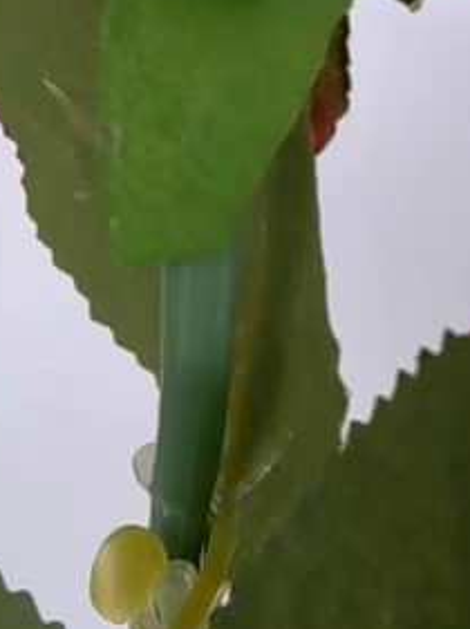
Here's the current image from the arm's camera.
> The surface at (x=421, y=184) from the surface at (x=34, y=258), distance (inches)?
About 3.9 inches
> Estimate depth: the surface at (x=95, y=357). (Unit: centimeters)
About 22.9 centimeters
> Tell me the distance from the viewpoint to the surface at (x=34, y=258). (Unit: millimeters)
About 220 millimeters
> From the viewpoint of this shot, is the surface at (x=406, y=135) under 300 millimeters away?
Yes
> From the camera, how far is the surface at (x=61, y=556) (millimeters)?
About 242 millimeters
